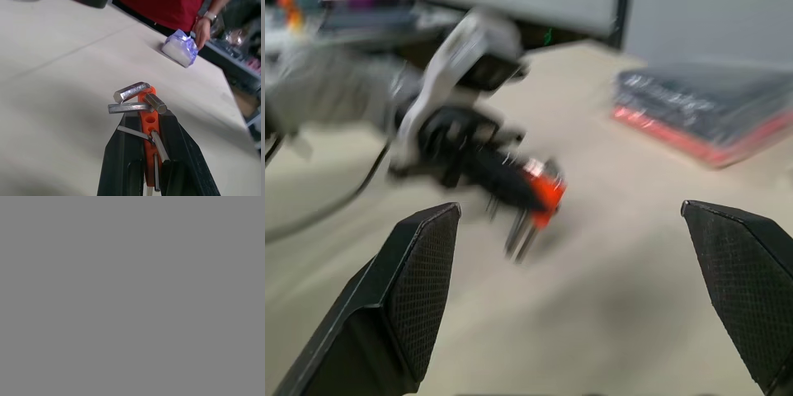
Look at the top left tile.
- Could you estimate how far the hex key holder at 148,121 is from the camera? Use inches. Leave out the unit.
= 3.0
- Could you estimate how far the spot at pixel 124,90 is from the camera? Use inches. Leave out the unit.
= 3.1
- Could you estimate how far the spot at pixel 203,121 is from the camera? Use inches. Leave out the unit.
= 11.5
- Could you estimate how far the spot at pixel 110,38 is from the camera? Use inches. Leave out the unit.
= 14.8
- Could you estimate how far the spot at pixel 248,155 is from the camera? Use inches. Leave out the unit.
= 10.9
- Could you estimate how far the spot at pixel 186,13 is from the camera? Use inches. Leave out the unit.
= 25.5
